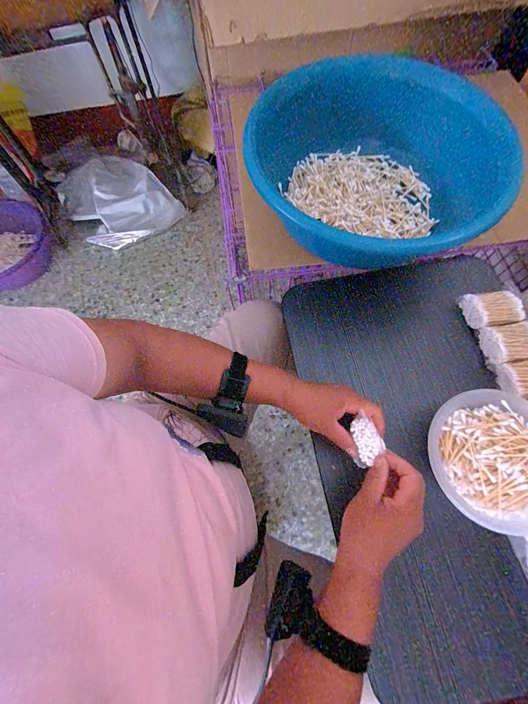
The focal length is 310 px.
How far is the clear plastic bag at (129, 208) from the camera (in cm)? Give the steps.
Endpoints: (88, 160), (146, 238)
Real size ≈ 37.3 cm
Apparent size = sqrt((146 - 88)^2 + (238 - 160)^2) = 97 px
Distance = focal length * real size / apparent size = 310 * 37.3 / 97 = 119.2 cm
